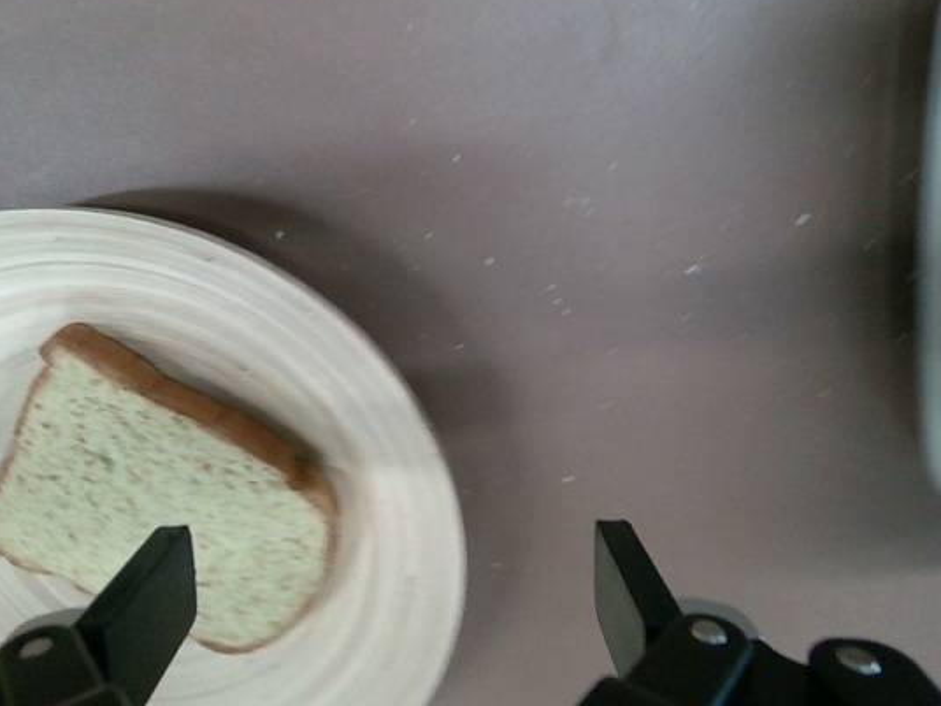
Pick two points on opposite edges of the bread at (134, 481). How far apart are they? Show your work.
Physical size: about 13.8 cm
Opposite edges: (16, 432), (329, 562)
Size in the image = sqrt((329 - 16)^2 + (562 - 432)^2) = 339 px
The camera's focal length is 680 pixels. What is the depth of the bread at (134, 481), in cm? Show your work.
Distance = focal length * physical size / size in the image = 680 * 13.8 / 339 = 27.7 cm
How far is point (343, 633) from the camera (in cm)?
30.3
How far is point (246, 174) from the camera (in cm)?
27.6
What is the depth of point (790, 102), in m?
0.260
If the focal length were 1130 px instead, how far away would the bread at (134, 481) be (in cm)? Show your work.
Distance = focal length * physical size / size in the image = 1130 * 13.8 / 339 = 46.0 cm
